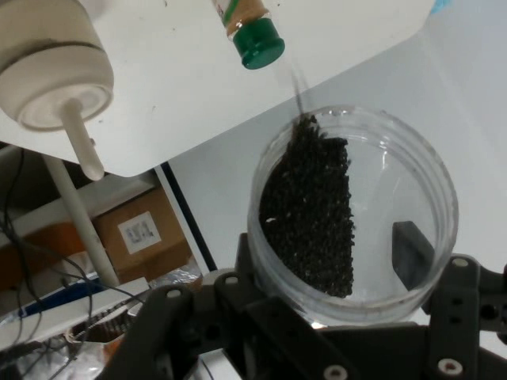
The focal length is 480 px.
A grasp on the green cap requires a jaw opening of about 3 centimeters.
